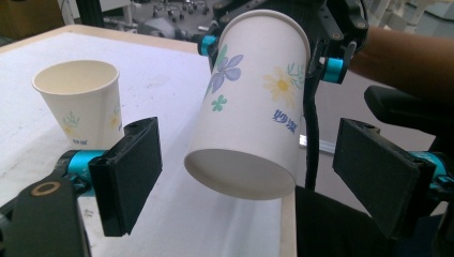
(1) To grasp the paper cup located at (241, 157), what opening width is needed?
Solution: About 0.048 meters across.
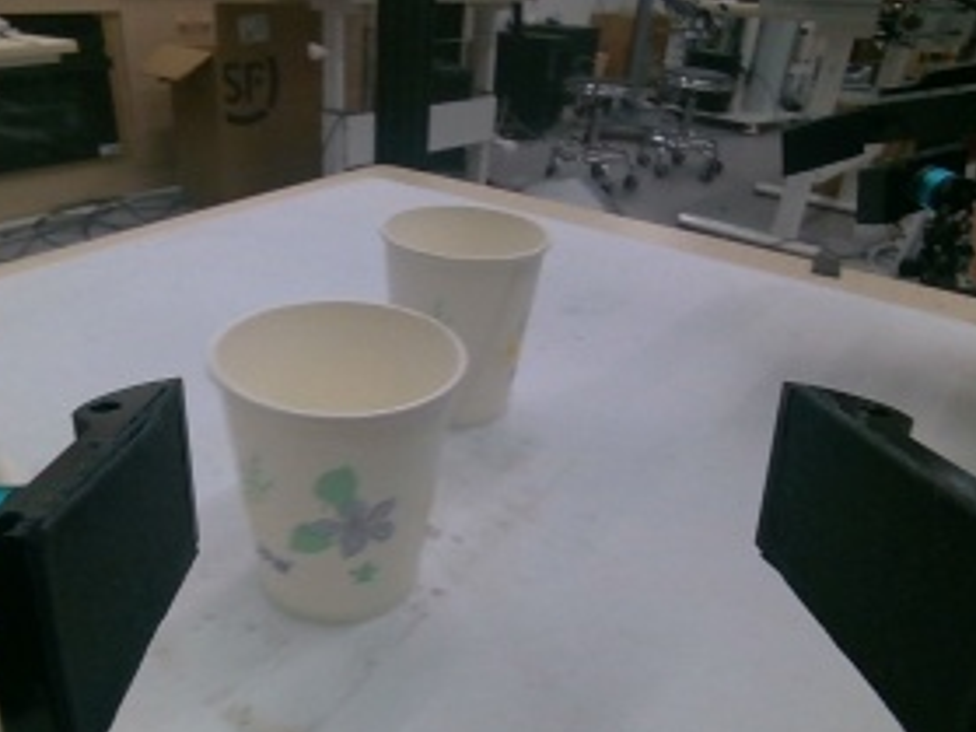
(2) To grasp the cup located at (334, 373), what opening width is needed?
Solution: About 0.055 meters across.
